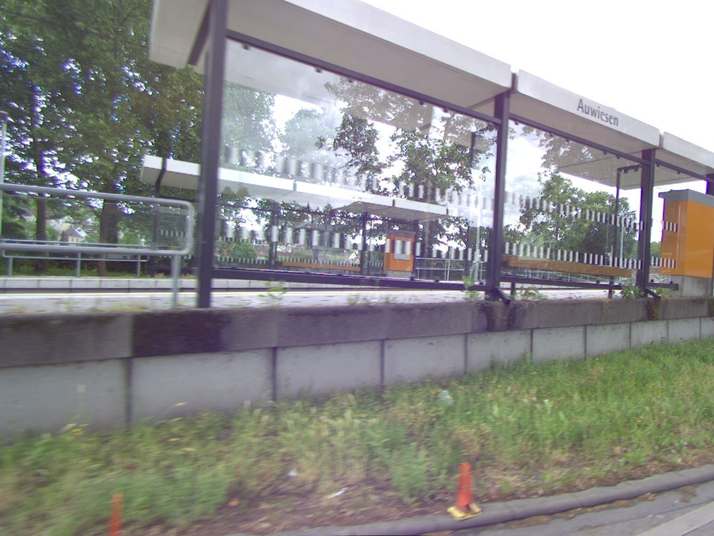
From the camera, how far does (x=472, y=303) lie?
527 cm

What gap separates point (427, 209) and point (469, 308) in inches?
383

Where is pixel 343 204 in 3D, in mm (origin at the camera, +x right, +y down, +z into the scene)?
(-470, -2262, 16528)

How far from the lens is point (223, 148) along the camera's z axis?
4.03 metres

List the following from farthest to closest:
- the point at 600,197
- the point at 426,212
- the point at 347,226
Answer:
the point at 600,197, the point at 347,226, the point at 426,212

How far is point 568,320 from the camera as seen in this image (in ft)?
20.1

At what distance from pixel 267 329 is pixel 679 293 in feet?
25.0

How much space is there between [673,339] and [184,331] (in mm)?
7887

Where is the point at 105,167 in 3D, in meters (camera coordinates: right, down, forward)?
(-10.71, -4.13, 19.64)

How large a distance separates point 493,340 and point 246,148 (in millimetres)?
3678

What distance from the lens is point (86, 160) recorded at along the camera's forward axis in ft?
65.2

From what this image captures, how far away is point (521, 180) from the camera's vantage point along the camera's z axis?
108 ft

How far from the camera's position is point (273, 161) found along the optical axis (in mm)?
4296

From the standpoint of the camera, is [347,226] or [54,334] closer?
[54,334]

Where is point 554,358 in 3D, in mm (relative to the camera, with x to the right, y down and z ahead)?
(2776, 1213, 5993)

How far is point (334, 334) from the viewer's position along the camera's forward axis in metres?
4.41

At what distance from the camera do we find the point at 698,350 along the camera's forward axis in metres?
6.28

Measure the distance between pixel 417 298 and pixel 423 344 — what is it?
28.9 inches

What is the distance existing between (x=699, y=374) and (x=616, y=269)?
225cm

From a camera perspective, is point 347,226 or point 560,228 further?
point 560,228

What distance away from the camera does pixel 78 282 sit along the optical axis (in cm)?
1106

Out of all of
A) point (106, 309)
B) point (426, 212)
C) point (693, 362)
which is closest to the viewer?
point (106, 309)
